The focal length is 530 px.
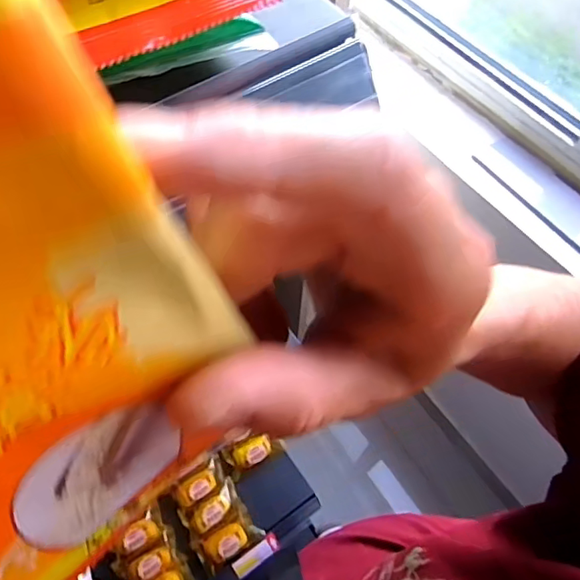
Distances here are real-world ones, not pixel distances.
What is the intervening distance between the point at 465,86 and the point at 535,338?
2.907 ft

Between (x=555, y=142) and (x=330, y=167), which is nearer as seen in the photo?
(x=330, y=167)

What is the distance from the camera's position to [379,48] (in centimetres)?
113.9

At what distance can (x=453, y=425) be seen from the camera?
148.7 cm

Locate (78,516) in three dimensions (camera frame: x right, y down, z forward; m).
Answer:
(-0.045, 0.048, 0.115)

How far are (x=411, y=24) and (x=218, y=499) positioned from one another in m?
1.016

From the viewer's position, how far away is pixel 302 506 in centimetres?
107.7

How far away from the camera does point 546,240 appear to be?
2.969 feet

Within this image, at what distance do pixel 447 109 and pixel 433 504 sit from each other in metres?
1.121

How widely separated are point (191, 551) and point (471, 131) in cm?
96.0

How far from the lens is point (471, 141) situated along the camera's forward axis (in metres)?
1.064

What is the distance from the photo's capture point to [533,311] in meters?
0.275

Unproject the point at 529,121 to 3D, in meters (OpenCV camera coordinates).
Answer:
(0.429, -0.304, 0.963)

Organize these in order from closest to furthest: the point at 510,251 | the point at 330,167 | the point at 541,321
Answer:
the point at 330,167 → the point at 541,321 → the point at 510,251

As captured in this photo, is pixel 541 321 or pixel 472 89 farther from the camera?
pixel 472 89

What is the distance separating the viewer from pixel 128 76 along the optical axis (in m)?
0.187

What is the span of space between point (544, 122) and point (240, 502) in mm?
891

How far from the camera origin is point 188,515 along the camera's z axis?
103.1 cm

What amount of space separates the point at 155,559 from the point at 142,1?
1009mm

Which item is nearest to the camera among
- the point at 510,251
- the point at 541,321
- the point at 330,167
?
the point at 330,167

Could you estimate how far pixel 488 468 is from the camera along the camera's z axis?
4.730ft

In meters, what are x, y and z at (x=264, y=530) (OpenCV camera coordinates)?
(-0.051, 0.461, 1.061)
